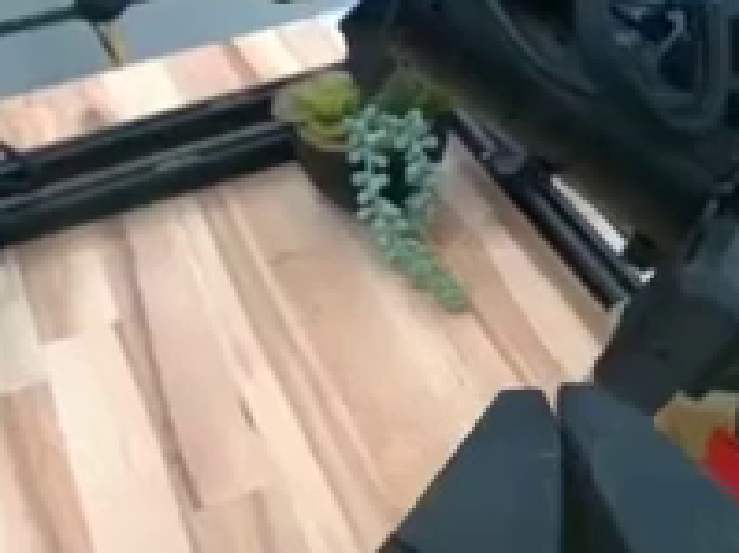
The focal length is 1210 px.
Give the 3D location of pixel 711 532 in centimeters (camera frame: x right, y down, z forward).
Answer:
(2.2, 1.6, 7.5)

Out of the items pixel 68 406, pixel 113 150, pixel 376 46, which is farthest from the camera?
pixel 113 150

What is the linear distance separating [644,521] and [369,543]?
0.50 metres

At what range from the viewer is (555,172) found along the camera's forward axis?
1.219ft

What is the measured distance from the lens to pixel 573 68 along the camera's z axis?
346 mm

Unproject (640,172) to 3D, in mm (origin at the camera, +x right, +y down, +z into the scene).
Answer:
(81, -31, 353)

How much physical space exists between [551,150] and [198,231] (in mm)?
428

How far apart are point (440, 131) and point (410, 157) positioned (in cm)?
2.9

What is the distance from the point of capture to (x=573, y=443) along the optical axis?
0.09 metres

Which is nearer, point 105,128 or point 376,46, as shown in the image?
point 376,46

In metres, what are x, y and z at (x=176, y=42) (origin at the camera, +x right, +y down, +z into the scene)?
(-0.440, -0.539, 2.770)

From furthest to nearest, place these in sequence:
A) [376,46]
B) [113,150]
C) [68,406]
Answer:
[113,150] → [68,406] → [376,46]

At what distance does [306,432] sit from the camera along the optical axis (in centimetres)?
62.0

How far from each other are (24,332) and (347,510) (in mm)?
237

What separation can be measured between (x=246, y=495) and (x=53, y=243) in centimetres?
25.5

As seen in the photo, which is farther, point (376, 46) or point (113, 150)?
point (113, 150)

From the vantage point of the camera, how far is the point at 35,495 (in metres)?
0.61

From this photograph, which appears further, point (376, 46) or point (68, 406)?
point (68, 406)

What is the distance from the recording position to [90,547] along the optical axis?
579 mm

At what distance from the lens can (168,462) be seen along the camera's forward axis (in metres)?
0.61

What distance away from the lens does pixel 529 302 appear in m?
0.68

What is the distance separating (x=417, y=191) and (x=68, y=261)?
22.0 centimetres

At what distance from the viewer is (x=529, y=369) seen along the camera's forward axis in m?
0.64
